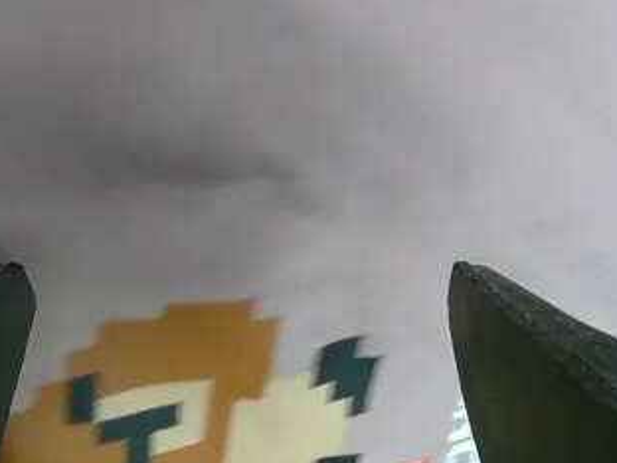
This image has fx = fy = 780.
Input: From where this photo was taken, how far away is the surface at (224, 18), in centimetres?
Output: 14.8 cm
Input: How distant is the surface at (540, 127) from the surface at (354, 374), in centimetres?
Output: 8.2 cm
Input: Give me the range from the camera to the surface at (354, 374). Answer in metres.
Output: 0.214 m
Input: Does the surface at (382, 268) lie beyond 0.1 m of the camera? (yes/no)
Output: Yes
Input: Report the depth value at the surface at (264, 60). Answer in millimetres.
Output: 157 mm
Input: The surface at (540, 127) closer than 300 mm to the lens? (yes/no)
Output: Yes
